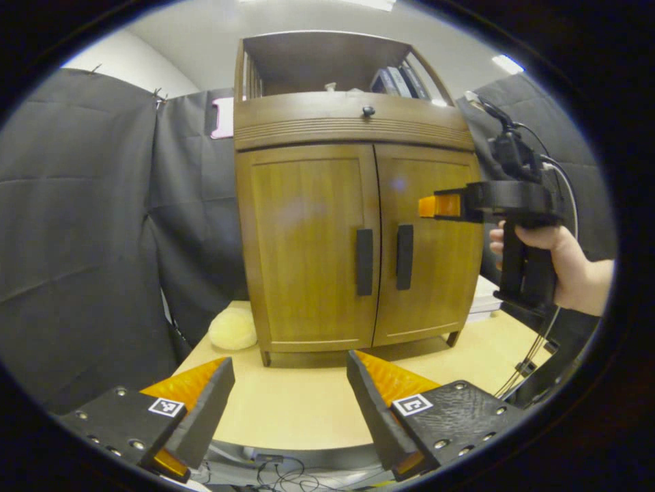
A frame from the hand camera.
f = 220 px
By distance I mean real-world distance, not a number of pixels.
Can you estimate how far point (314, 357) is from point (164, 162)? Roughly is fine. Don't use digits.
one hundred eighteen centimetres
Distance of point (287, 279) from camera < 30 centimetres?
no
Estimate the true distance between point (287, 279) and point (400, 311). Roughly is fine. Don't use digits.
thirty centimetres
